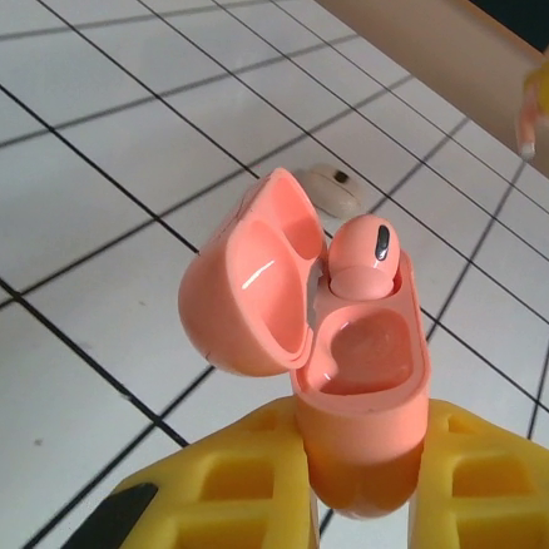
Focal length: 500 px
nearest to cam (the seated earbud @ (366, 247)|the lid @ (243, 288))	the lid
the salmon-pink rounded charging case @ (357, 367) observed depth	7.9cm
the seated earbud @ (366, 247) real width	1.4cm
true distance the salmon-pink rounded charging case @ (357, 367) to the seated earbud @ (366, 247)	2.7cm
